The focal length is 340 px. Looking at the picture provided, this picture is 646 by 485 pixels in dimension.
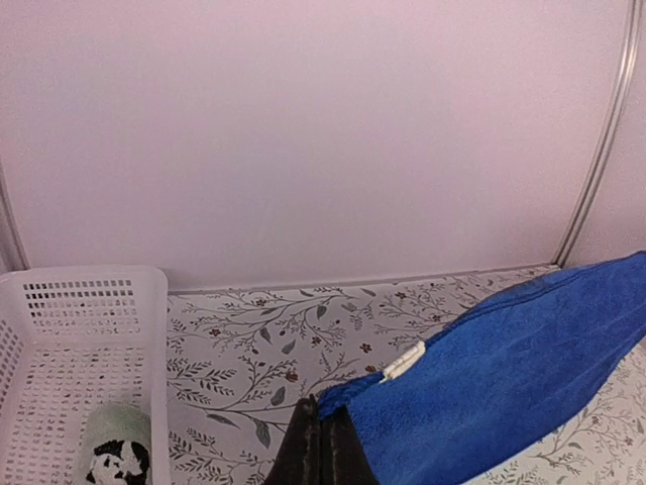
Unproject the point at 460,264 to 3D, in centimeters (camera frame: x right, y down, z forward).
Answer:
(29.3, 5.5, 67.4)

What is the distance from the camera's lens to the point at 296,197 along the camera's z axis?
0.507 meters

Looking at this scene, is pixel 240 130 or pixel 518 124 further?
pixel 518 124

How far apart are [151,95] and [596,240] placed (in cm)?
96.8

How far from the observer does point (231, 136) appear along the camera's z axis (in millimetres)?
437

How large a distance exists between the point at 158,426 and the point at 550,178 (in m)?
0.795

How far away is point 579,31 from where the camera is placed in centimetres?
45.9

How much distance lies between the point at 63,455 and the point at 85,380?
0.107 m

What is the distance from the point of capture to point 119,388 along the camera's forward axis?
1.128ft

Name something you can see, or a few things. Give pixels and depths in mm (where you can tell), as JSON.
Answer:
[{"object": "white label", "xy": [403, 361]}, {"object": "white basket", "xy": [61, 333], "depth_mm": 369}, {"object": "blue towel", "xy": [505, 374]}]

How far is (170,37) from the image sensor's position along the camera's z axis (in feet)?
1.145

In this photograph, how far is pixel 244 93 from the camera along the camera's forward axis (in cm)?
41.1

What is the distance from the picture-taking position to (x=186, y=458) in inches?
11.46

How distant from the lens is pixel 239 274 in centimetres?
55.1

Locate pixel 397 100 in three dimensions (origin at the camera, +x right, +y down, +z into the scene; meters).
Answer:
(0.113, -0.199, 0.466)

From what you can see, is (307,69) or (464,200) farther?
(464,200)

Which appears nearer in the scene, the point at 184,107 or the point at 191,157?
the point at 184,107

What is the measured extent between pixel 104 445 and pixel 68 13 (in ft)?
1.594
